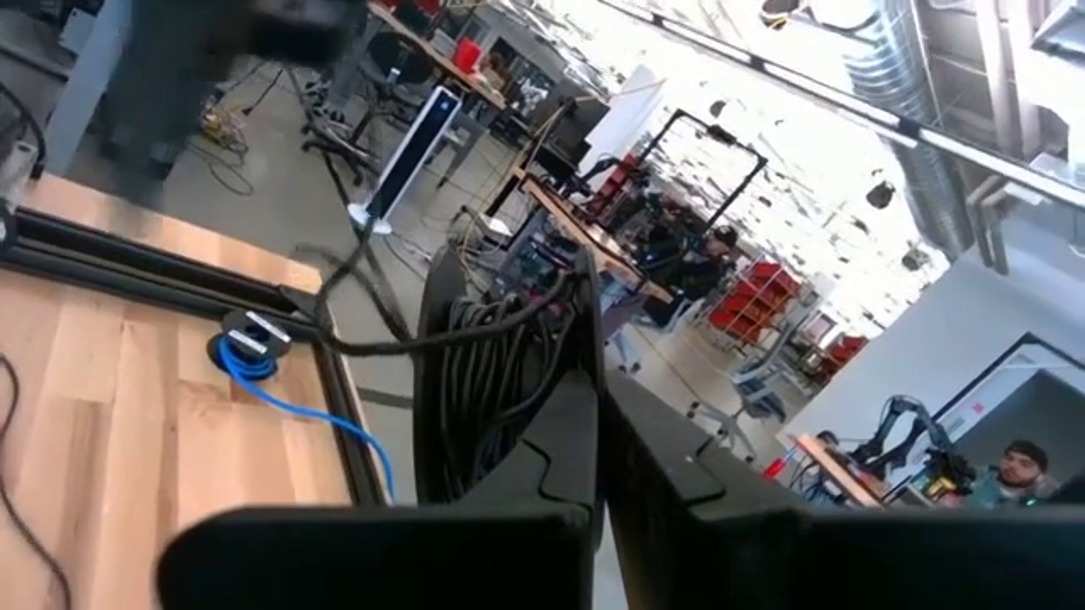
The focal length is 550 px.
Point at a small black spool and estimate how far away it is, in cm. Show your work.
Position in the image: (258, 341)
Opposite edges: (223, 332), (277, 366)
Size in pixels = √((277 - 223)² + (366 - 332)²) = 64 px
True size ≈ 6.4 cm
Distance = focal length · true size / size in pixels = 550 · 6.4 / 64 = 55.0 cm
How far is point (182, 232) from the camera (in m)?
0.645
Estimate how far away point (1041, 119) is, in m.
3.065
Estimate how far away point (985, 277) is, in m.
3.894
